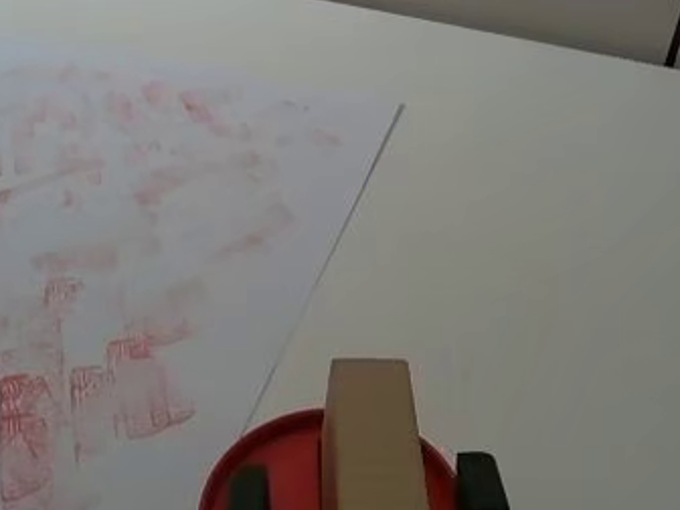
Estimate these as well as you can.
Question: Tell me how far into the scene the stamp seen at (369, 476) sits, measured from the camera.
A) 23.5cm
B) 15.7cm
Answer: B

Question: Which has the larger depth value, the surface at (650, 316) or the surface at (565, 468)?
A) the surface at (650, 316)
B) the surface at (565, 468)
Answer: A

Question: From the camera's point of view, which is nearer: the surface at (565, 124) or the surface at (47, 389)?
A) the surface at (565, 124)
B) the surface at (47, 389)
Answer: B

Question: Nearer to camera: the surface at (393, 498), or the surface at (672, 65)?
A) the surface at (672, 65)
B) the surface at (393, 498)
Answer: B

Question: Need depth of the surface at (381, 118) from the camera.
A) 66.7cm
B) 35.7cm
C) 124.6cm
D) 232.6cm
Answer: B

